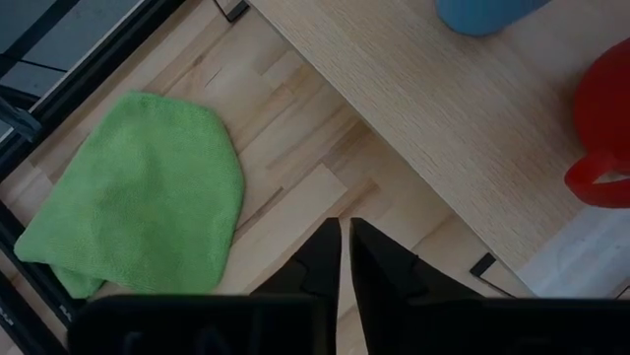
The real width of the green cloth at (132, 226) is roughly 21 cm.
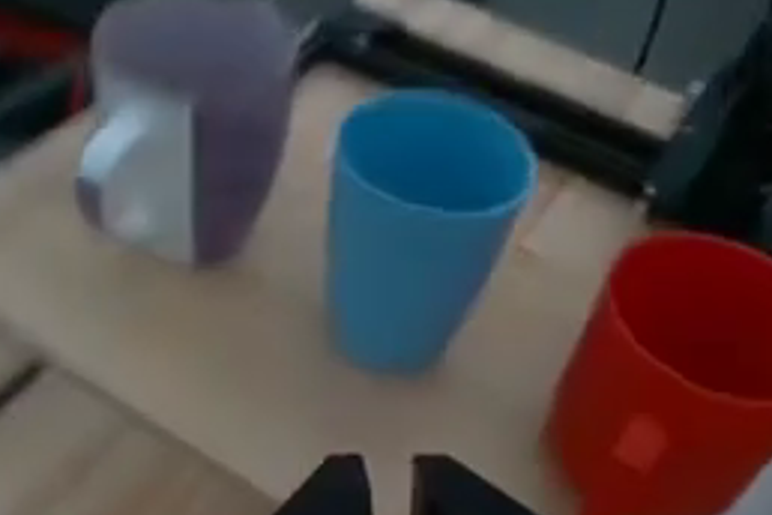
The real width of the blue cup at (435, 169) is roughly 7 cm.
